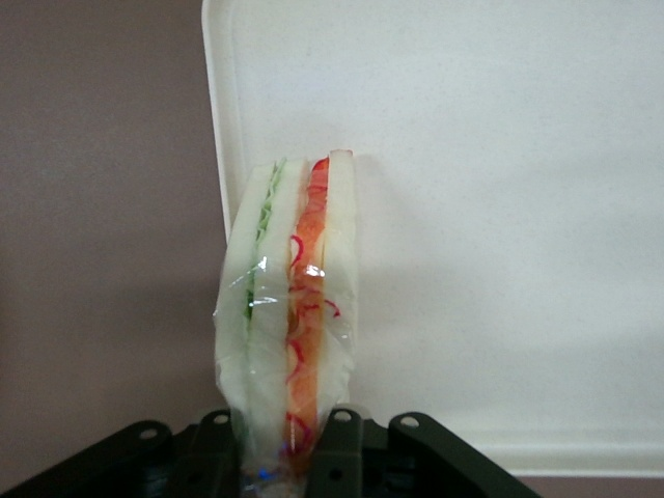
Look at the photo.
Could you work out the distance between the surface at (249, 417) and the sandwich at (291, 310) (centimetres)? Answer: Looks like 3.5 cm.
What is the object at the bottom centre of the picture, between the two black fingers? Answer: A wrapped sandwich
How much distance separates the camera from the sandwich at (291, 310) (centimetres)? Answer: It's roughly 13.6 cm from the lens.
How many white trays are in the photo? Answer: There is one white tray.
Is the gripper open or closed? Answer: The gripper is partly open, with its fingers apart on either side of an item.
